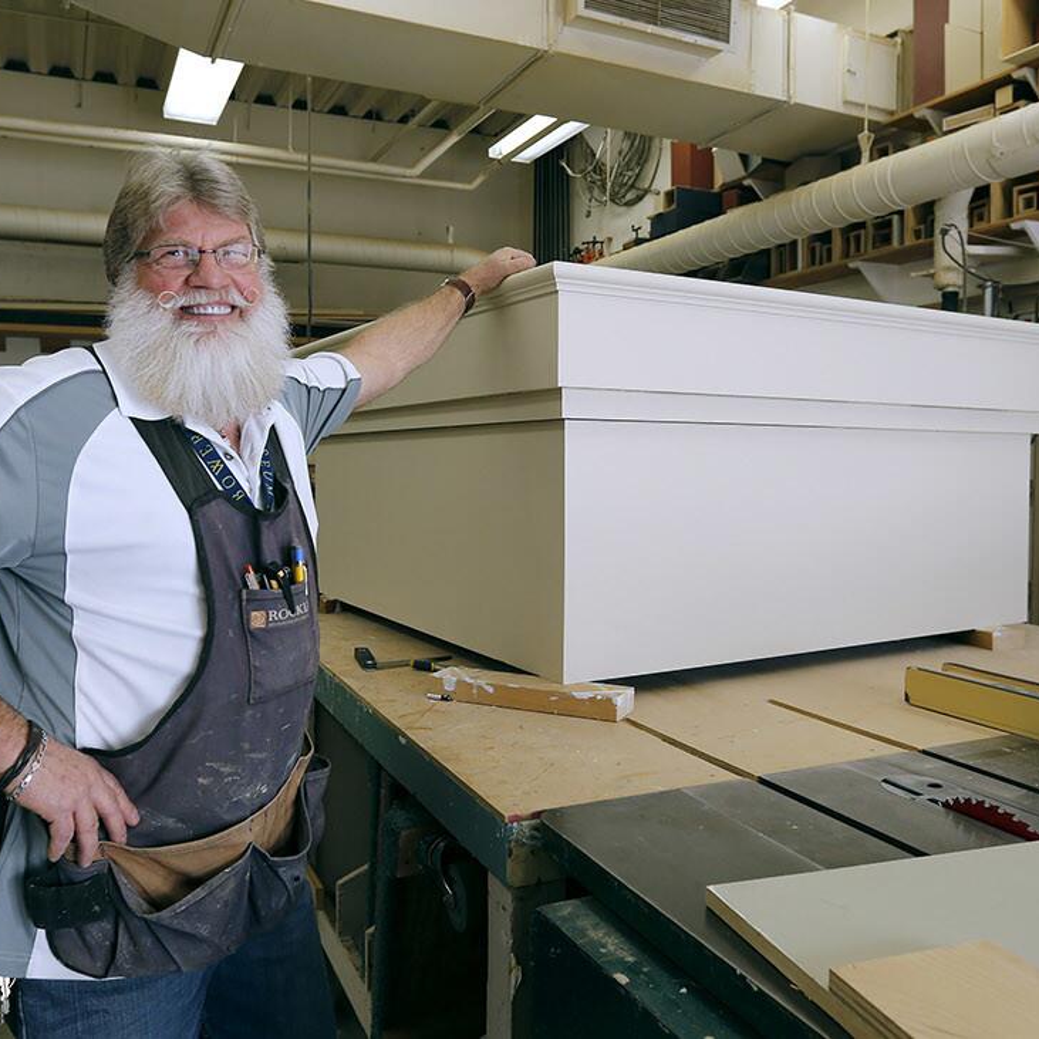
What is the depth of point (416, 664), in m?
1.826
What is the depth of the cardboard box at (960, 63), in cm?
365.2
